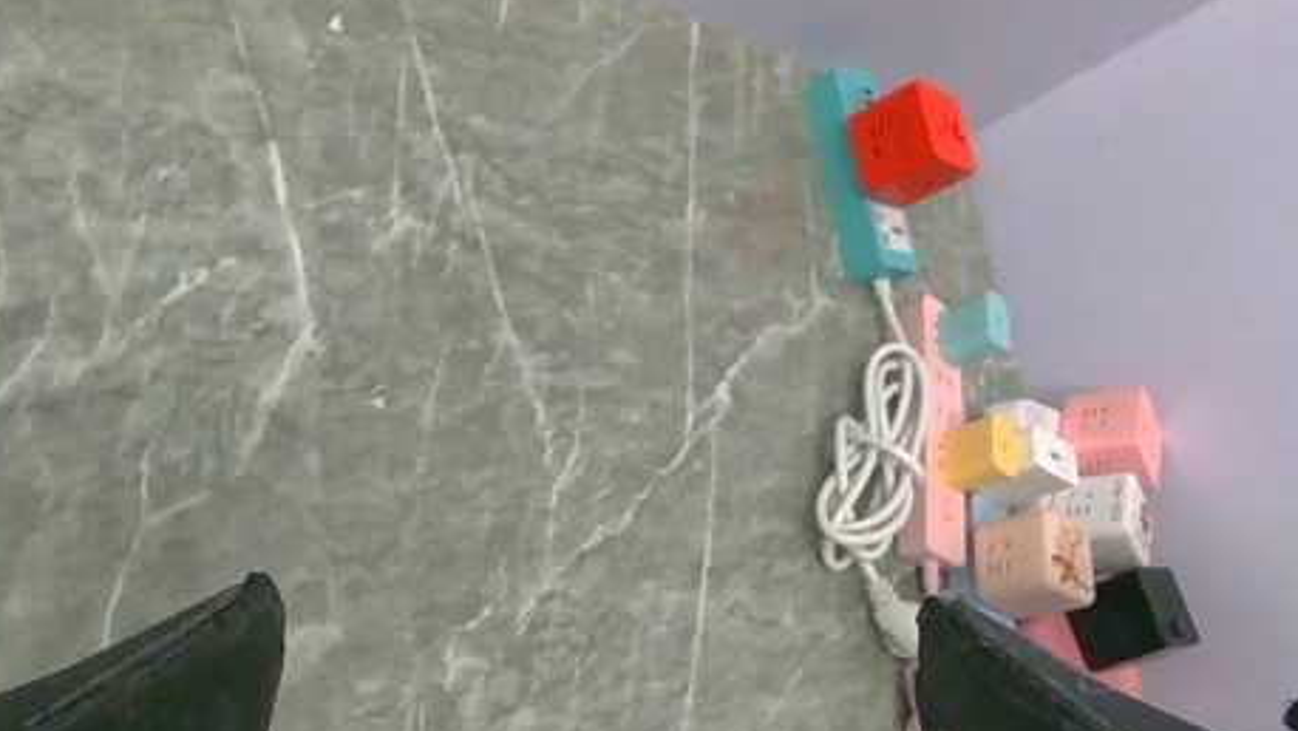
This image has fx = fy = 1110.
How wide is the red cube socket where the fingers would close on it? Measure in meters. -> 0.075
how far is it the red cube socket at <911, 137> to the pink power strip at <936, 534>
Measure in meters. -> 0.269
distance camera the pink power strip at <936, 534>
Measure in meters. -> 0.735
